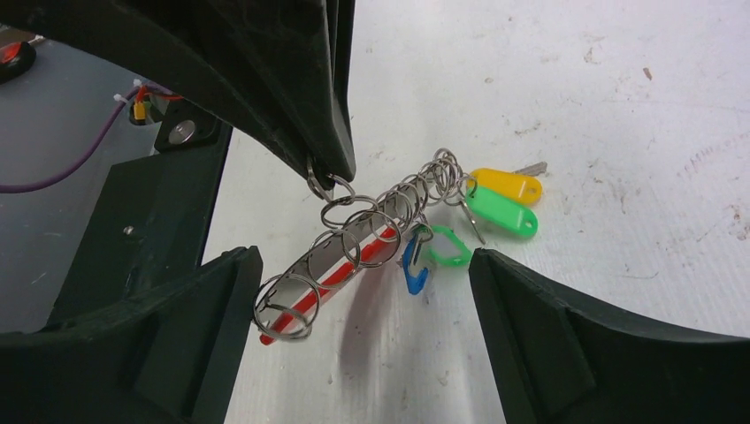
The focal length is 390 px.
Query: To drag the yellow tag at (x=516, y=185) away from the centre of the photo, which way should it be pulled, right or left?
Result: right
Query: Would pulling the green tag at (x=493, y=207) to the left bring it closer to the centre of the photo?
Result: yes
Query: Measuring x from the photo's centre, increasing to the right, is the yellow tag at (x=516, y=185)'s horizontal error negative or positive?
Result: positive
